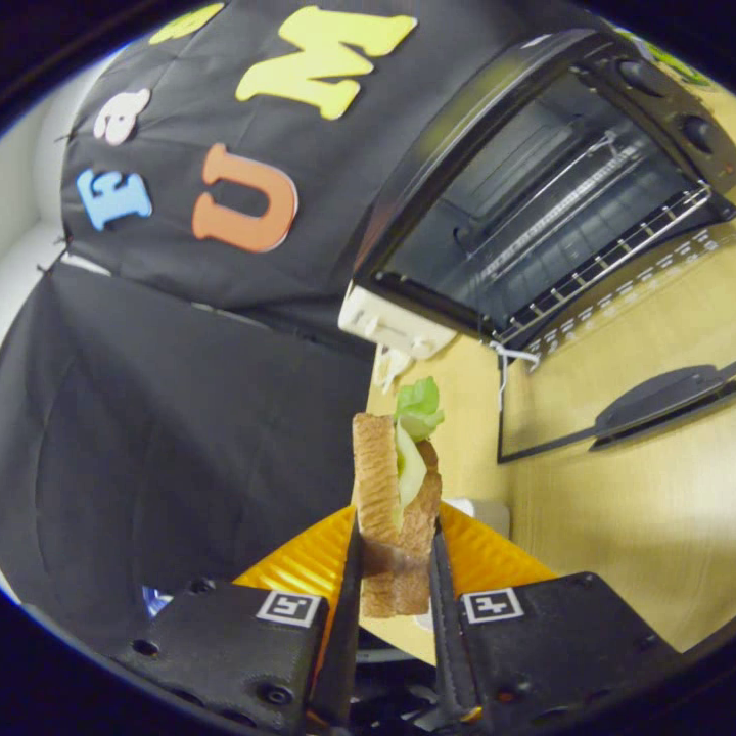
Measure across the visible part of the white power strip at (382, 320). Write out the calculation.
Actual size: about 14.4 cm
Opposite edges: (342, 305), (445, 345)
Size in the image = sqrt((445 - 342)^2 + (345 - 305)^2) = 110 px
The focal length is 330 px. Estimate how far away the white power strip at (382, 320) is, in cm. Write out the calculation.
Depth = focal length * actual size / size in the image = 330 * 14.4 / 110 = 43.2 cm
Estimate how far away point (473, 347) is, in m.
0.407
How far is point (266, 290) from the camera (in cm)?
76.6
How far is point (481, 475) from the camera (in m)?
0.301
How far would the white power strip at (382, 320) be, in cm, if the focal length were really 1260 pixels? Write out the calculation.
Depth = focal length * actual size / size in the image = 1260 * 14.4 / 110 = 164.9 cm
